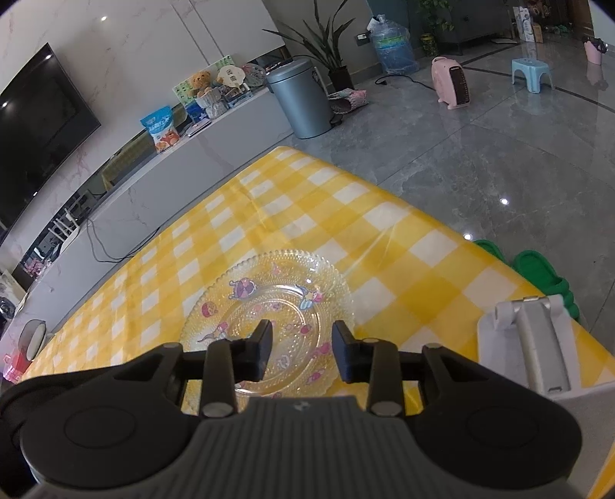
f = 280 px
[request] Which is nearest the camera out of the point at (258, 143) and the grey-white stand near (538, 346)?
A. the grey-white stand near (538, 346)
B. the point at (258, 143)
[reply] A. the grey-white stand near (538, 346)
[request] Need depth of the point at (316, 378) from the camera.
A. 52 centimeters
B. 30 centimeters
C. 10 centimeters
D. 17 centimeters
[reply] D. 17 centimeters
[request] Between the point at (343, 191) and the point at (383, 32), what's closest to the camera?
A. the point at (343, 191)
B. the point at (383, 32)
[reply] A. the point at (343, 191)
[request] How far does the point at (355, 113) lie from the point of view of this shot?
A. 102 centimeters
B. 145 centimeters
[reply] B. 145 centimeters
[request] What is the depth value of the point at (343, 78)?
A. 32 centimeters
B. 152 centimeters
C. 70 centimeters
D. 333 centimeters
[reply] B. 152 centimeters
